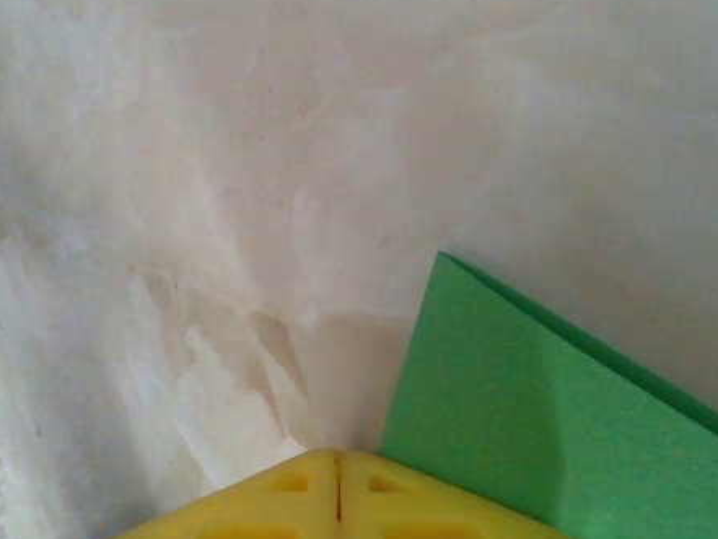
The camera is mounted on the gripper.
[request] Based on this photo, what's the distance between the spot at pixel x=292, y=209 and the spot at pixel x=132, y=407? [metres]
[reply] 0.082
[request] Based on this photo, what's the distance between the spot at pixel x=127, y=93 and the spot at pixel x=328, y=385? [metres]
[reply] 0.069
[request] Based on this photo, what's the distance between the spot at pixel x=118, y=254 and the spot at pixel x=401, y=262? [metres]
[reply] 0.081
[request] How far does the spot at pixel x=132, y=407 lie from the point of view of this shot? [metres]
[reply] 0.150
